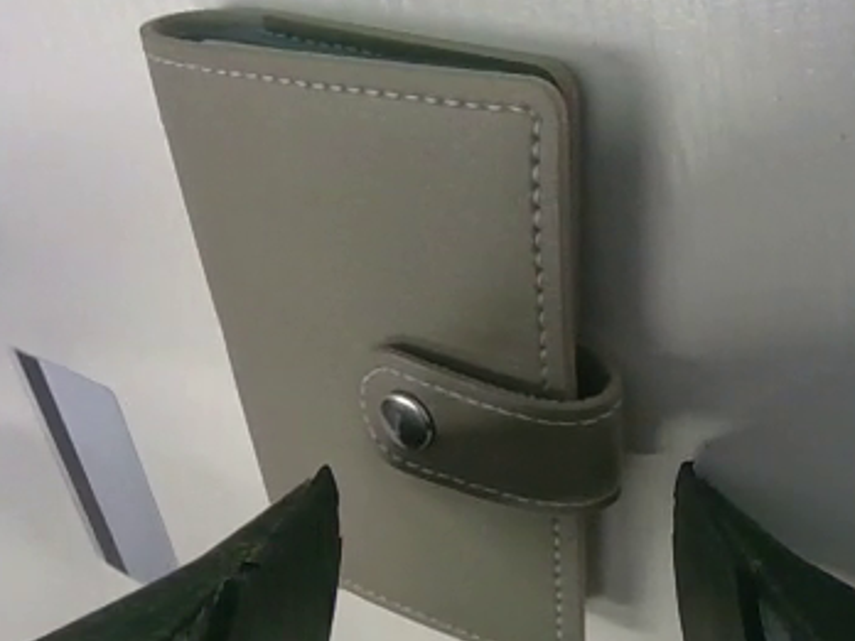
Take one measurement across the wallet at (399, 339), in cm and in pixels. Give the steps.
Physical size ≈ 10.5 cm
Edge pixels: (355, 29), (440, 629)
Size in the image = √((440 - 355)² + (629 - 29)²) = 606 px
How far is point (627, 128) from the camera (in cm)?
12.4
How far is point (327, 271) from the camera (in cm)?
14.6
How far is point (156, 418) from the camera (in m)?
0.249
